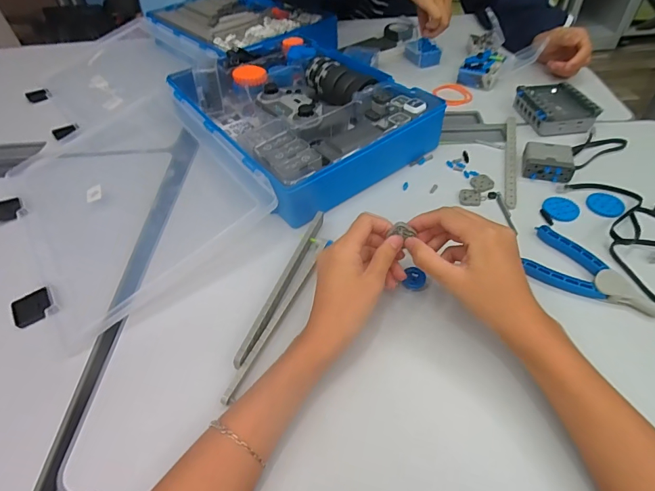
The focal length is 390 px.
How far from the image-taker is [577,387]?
28.3cm

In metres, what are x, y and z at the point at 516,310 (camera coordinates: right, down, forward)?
(0.150, 0.052, 0.311)

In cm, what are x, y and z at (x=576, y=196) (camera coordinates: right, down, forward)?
(30.4, -6.0, 48.0)

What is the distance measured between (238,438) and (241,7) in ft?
2.94

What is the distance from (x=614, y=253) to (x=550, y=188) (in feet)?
0.36

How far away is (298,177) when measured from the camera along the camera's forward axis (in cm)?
44.3

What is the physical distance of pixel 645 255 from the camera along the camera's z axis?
417 mm

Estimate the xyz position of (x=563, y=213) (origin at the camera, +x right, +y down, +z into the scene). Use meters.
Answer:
(0.278, -0.038, 0.465)

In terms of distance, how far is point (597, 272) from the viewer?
15.65 inches

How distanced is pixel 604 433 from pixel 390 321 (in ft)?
0.60

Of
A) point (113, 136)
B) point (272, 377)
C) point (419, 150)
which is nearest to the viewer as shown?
point (272, 377)

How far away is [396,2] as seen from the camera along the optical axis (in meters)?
0.92

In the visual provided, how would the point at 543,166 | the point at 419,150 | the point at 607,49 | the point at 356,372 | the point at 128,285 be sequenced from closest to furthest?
the point at 356,372 → the point at 128,285 → the point at 543,166 → the point at 419,150 → the point at 607,49

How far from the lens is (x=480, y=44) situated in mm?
756

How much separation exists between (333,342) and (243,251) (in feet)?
0.54

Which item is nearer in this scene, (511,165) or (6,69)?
(511,165)

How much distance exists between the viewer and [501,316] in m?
0.31

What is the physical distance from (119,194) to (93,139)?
151 millimetres

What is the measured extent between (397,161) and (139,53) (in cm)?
70.0

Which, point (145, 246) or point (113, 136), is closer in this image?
point (145, 246)

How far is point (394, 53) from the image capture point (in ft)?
2.53

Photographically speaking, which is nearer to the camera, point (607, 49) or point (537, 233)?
point (537, 233)

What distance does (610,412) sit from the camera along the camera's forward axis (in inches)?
10.63
